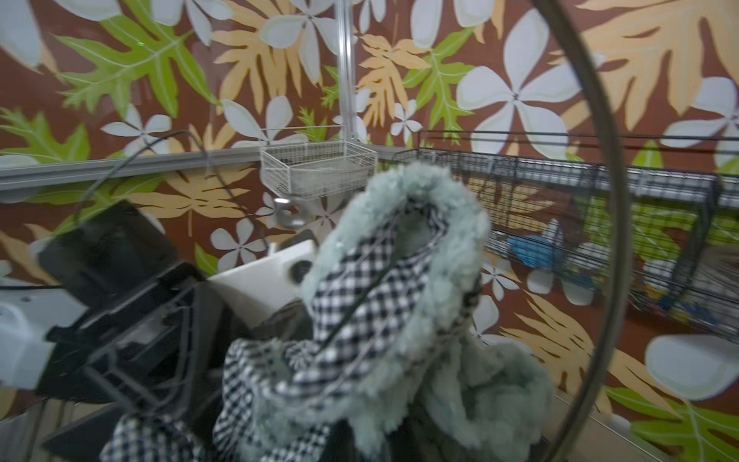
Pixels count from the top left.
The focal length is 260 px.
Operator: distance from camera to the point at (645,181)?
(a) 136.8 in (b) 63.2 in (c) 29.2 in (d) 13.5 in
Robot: (d) 13.5 in
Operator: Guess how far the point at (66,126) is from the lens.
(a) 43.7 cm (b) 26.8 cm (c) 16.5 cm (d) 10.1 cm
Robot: (a) 43.7 cm
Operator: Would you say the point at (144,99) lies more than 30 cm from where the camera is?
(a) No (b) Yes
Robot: (b) Yes
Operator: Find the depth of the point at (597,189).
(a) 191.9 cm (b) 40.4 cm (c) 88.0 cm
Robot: (b) 40.4 cm
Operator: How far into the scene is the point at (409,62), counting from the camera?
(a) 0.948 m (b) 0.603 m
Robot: (b) 0.603 m
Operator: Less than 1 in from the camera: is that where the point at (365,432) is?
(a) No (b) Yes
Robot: (a) No
